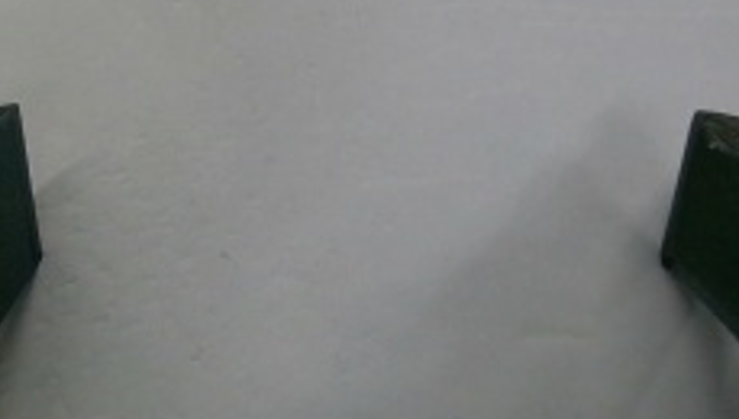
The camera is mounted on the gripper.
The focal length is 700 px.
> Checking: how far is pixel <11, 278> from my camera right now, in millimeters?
Maybe 84 mm.
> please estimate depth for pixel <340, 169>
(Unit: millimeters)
It's 104 mm away.
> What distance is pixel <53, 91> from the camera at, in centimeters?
Its depth is about 10.3 cm.
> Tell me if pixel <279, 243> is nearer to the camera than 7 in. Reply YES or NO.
YES.
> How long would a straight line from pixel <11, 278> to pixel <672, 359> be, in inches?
Looks like 3.4 in.
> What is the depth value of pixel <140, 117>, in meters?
0.103 m, roughly.
